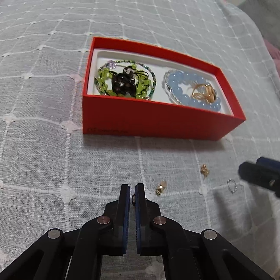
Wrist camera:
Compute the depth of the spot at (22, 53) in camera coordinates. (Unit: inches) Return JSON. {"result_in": 7.0}
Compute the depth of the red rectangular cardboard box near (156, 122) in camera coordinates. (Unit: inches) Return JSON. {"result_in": 5.9}
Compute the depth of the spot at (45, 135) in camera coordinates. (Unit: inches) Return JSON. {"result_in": 5.3}
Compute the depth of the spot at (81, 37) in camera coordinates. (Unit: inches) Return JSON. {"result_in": 9.1}
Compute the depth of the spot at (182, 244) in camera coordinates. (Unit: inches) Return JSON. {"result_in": 2.3}
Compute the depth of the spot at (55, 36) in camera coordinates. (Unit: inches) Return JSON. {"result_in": 8.5}
